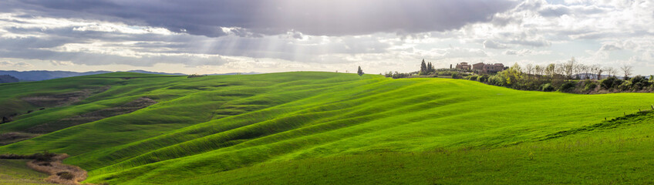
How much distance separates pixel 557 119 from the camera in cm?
5912

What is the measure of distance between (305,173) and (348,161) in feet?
21.4

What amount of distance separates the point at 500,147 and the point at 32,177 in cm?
7647

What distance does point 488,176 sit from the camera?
3344 cm

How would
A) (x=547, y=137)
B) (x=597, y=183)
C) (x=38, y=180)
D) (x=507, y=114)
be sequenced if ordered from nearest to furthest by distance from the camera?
(x=597, y=183)
(x=547, y=137)
(x=38, y=180)
(x=507, y=114)

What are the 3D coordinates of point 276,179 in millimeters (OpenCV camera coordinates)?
(-6019, 10338, 41031)

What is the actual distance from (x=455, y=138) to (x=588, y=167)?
2220cm

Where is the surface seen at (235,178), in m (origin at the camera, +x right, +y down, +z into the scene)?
(-11.79, 11.10, 44.44)

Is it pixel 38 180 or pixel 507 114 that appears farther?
pixel 507 114

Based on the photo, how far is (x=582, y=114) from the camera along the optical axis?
60250 mm

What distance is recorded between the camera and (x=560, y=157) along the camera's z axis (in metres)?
35.7

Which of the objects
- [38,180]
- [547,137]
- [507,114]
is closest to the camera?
[547,137]

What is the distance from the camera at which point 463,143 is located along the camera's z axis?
49.7m

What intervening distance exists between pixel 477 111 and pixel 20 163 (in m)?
100

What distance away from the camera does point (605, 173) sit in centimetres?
3033

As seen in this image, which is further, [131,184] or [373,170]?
[131,184]

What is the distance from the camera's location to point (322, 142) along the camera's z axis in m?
65.8

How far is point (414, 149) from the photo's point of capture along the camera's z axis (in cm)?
4962

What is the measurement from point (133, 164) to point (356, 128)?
46.1m

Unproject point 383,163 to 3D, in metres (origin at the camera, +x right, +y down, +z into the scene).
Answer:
(6.97, 8.77, 42.34)

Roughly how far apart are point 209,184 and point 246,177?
189 inches

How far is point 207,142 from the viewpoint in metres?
78.4
